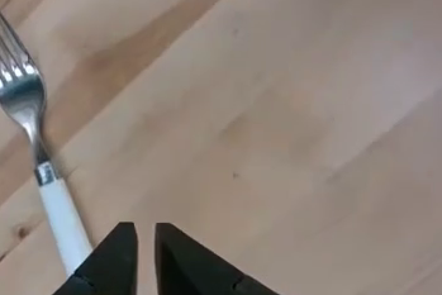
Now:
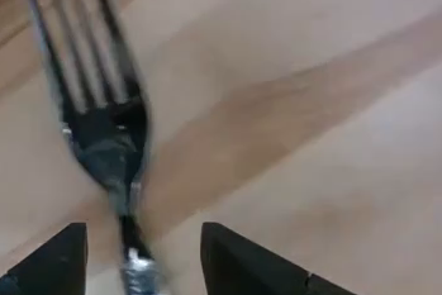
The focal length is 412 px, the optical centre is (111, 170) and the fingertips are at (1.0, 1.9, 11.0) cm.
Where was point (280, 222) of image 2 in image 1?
[124, 131]
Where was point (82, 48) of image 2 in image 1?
[0, 52]
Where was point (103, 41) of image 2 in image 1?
[10, 46]
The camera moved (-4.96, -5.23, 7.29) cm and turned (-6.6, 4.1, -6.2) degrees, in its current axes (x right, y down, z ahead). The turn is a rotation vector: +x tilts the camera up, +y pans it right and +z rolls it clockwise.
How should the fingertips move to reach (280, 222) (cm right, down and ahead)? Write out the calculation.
Match in image 1: (124, 131)
Lens distortion: small
Corrected for the turn = (124, 131) rotated by (6.6, -4.1, 6.2) degrees = (101, 83)
Disparity in x = 101 − 280 = -179 px
Pixels from centre = 101 − 111 = -10 px
Depth = (focal length × move right − pixels from centre × move ahead) ÷ disparity = (412 × (-4.96) − (-10) × 7.29) ÷ (-179) = (-2043.52 − (-72.9)) ÷ (-179) = -1970.62 ÷ (-179) = 11.0 cm
Right of the camera = (x − centre x) × depth ÷ focal length = (280 − 111) × 11.0 ÷ 412 = 4.5 cm
Down from the camera = (y − centre y) × depth ÷ focal length = (222 − 170) × 11.0 ÷ 412 = 1.4 cm
From the fingertips = (right, down, depth) − fingertips = (4.5, 1.4, 11.0) − (1.0, 1.9, 11.0) = (3.5, -0.5, 0.0) cm
Between the fingers? maybe
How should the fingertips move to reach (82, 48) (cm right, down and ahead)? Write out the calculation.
Match in image 1: (0, 52)
Lens distortion: small
Corrected for the turn = (0, 52) rotated by (6.6, -4.1, 6.2) degrees = (-21, -18)
Disparity in x = -21 − 82 = -103 px
Pixels from centre = -21 − 111 = -132 px
Depth = (focal length × move right − pixels from centre × move ahead) ÷ disparity = (412 × (-4.96) − (-132) × 7.29) ÷ (-103) = (-2043.52 − (-962.28)) ÷ (-103) = -1081.24 ÷ (-103) = 10.5 cm
Right of the camera = (x − centre x) × depth ÷ focal length = (82 − 111) × 10.5 ÷ 412 = -0.7 cm
Down from the camera = (y − centre y) × depth ÷ focal length = (48 − 170) × 10.5 ÷ 412 = -3.1 cm
From the fingertips = (right, down, depth) − fingertips = (-0.7, -3.1, 10.5) − (1.0, 1.9, 11.0) = (-1.7, -5.0, -0.5) cm
Between the fingers? no
